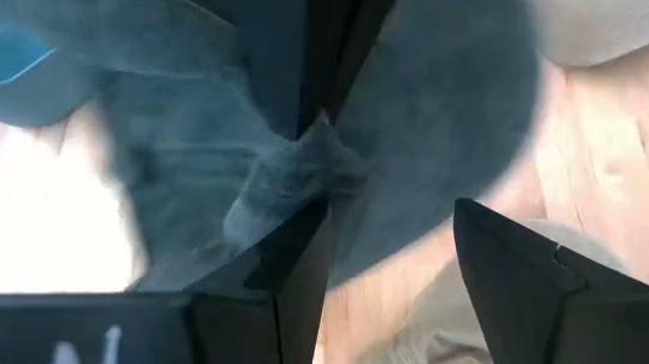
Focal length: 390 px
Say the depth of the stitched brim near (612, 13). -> 35 cm
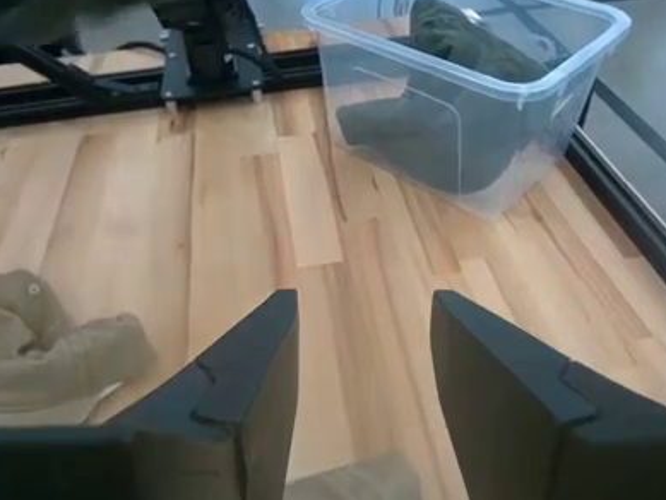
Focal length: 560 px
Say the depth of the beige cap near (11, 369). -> 36 cm
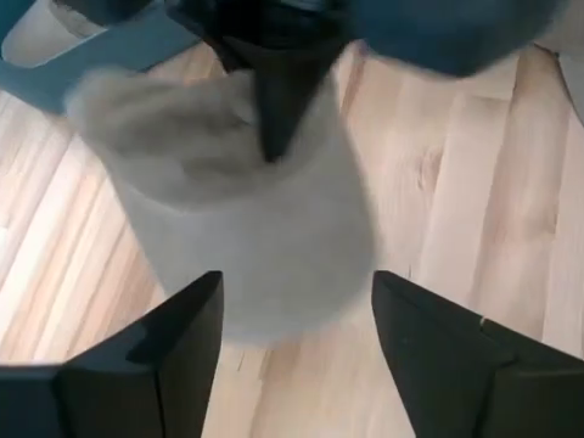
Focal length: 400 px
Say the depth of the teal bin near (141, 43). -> 37 cm
